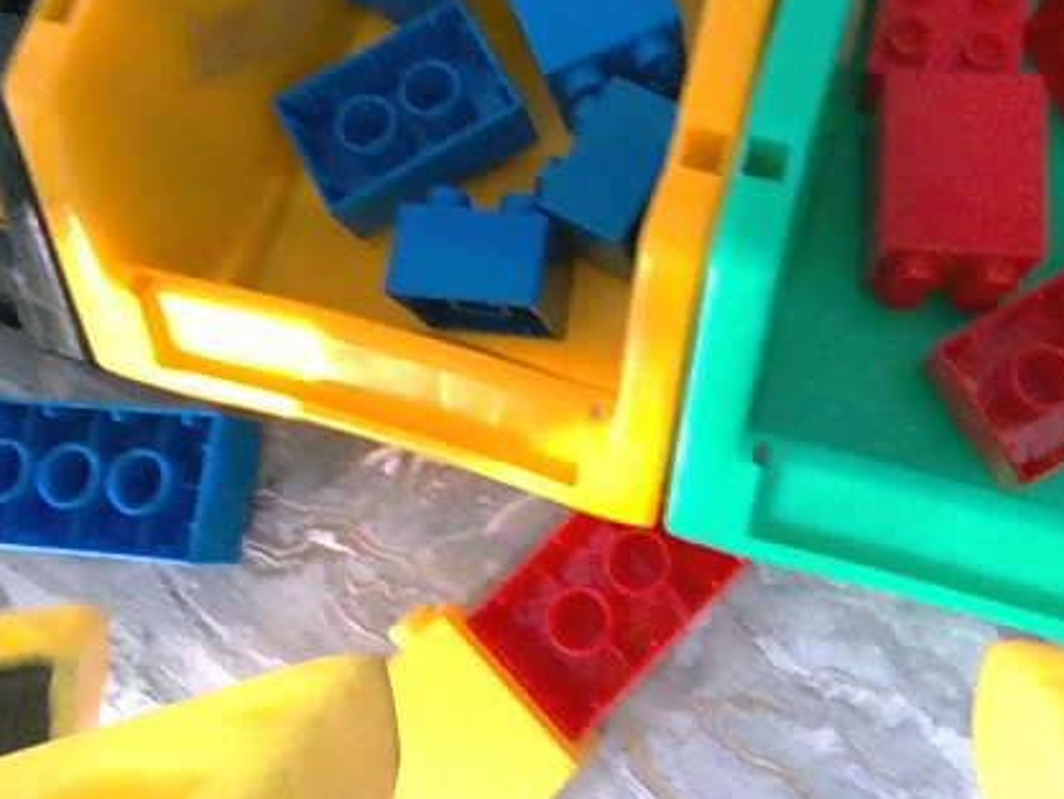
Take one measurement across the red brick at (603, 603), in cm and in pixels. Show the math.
Actual span ≈ 3.1 cm
Edges: (542, 542), (658, 658)
Apparent span = √((658 − 542)² + (658 − 542)²) = 164 px
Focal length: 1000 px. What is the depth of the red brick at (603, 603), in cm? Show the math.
Distance from the camera = focal length × actual span / apparent span = 1000 × 3.1 / 164 = 18.9 cm
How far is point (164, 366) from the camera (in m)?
0.197
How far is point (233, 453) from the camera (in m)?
0.216
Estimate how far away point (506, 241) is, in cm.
19.8
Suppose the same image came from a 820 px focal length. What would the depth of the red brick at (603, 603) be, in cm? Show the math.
Distance from the camera = focal length × actual span / apparent span = 820 × 3.1 / 164 = 15.5 cm
